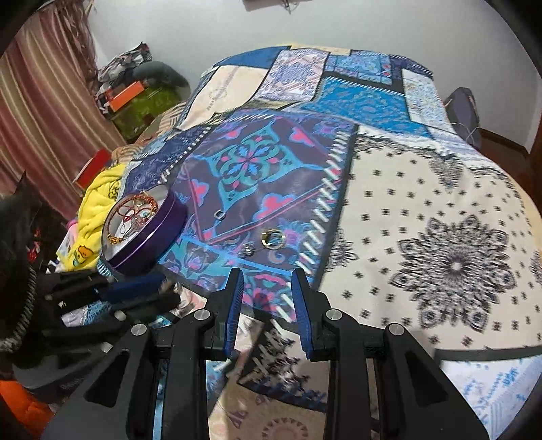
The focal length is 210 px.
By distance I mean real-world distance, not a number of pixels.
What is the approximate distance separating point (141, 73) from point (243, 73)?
1.20 meters

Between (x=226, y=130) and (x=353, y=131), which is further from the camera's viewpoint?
(x=226, y=130)

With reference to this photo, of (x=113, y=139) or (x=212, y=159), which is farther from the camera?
(x=113, y=139)

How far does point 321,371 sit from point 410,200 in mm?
160

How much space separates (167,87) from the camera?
1.32 meters

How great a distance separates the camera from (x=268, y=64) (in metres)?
0.53

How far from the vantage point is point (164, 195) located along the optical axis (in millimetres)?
189

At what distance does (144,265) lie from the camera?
0.17 meters

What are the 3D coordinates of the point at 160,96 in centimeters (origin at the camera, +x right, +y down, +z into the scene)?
(-83.6, -102.5, 130.1)

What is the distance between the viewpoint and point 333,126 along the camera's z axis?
8.84 inches

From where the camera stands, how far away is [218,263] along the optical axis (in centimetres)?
17.6

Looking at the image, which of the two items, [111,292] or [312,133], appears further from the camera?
[312,133]

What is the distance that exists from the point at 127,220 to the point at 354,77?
605 millimetres

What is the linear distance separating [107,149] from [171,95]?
730 mm

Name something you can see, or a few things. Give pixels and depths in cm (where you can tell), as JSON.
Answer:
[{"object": "patchwork quilt", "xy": [423, 210], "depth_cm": 14.9}, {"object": "gold ring", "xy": [272, 238]}, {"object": "small silver ring", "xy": [220, 214]}, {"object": "yellow blanket", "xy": [98, 203], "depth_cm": 43.5}]

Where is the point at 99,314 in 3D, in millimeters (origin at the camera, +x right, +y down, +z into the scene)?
(-180, 99, 159)

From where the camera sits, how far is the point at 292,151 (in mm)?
207

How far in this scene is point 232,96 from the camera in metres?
0.50
